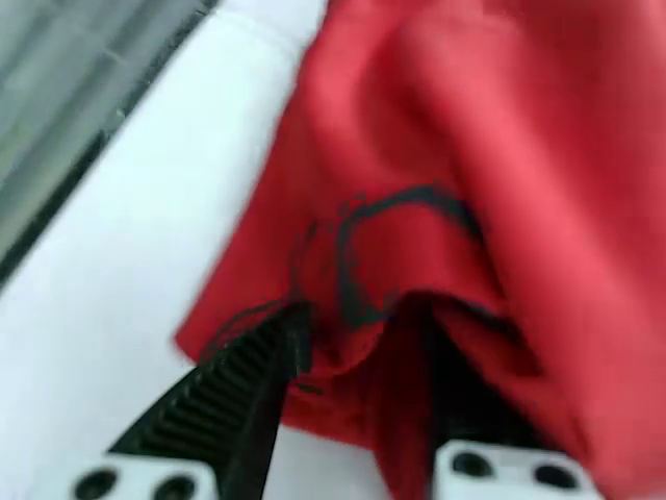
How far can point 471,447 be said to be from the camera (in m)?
0.078

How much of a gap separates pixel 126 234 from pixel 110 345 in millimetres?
46

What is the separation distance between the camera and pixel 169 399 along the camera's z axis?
91 mm

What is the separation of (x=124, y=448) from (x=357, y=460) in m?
0.087

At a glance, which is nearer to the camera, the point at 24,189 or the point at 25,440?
the point at 25,440

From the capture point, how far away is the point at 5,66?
9.91 inches

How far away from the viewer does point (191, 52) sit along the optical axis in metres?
0.213

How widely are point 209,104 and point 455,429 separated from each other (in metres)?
0.168

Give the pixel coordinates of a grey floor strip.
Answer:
[73, 94]

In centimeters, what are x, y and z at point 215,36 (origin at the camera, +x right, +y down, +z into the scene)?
(-5.2, -9.5, 21.0)

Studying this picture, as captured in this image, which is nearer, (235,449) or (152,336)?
(235,449)

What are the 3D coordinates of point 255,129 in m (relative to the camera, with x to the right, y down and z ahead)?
(-0.031, -0.048, 0.190)

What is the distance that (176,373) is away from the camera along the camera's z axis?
0.575 ft

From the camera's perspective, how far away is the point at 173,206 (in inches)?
7.65

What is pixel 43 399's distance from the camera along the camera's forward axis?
19.3cm

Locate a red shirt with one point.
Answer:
[458, 167]

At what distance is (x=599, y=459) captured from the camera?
0.238ft

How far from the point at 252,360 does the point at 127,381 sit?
0.099 metres

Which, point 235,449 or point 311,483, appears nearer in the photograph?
point 235,449
